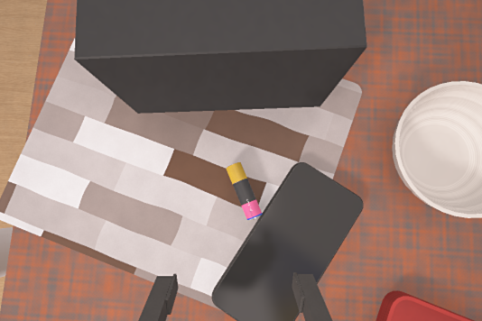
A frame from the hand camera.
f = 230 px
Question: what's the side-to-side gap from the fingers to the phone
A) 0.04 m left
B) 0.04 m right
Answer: B)

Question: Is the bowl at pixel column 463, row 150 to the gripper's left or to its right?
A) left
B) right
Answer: B)

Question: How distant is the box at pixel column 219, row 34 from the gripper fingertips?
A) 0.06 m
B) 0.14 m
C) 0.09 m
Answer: B)

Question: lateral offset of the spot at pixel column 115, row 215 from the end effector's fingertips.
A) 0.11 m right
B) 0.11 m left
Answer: B)

